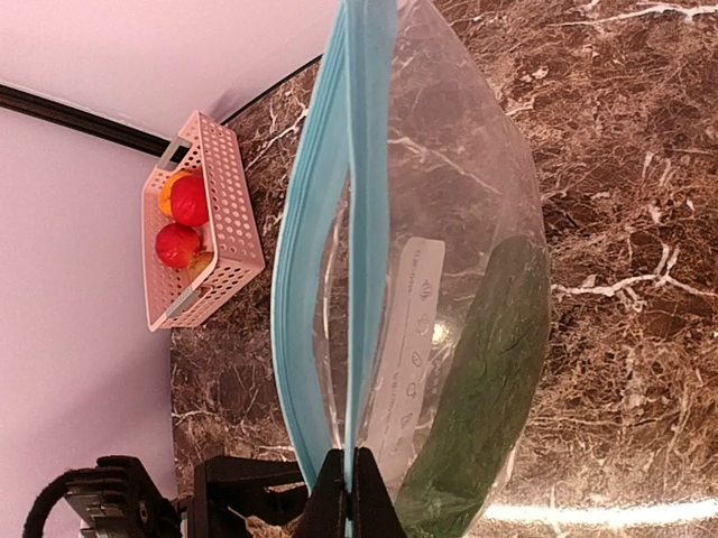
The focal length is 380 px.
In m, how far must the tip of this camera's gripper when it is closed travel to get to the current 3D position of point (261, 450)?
0.407

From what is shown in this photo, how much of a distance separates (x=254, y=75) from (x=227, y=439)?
1.856ft

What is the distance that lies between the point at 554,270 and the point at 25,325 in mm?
727

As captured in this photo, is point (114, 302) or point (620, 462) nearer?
point (620, 462)

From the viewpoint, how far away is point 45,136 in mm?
534

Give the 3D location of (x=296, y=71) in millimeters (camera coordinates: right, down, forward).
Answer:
(-82, -314, 551)

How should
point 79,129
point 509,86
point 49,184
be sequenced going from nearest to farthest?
1. point 509,86
2. point 49,184
3. point 79,129

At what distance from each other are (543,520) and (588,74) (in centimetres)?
37.6

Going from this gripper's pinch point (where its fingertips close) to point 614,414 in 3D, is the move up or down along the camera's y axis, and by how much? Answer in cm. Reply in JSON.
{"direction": "down", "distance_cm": 5.3}

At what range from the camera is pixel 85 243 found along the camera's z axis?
1.923 ft

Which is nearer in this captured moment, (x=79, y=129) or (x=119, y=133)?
(x=79, y=129)

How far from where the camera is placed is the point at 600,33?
0.254 meters

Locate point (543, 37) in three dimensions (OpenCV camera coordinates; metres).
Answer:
(0.188, -0.224, 0.292)

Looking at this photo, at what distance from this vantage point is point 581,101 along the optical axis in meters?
0.266

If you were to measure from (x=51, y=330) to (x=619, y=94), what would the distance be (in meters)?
0.815

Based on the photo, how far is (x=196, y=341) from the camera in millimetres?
574

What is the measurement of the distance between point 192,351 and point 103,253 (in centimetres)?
25.9

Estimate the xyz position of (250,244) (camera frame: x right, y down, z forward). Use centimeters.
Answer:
(-12.5, -3.2, 48.2)

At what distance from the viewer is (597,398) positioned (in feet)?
0.758

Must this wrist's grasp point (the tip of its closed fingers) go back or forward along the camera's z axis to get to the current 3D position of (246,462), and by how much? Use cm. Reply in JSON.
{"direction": "forward", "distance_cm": 8.9}

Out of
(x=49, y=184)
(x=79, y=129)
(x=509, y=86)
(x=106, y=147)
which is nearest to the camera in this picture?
(x=509, y=86)

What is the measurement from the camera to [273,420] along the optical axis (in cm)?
43.8

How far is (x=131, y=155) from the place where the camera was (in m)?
0.684

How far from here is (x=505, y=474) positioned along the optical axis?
262 mm

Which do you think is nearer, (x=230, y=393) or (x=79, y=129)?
(x=230, y=393)

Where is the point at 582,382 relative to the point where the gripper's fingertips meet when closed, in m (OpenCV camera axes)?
(0.173, 0.032, 0.147)

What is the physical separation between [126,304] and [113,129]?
1.140 ft
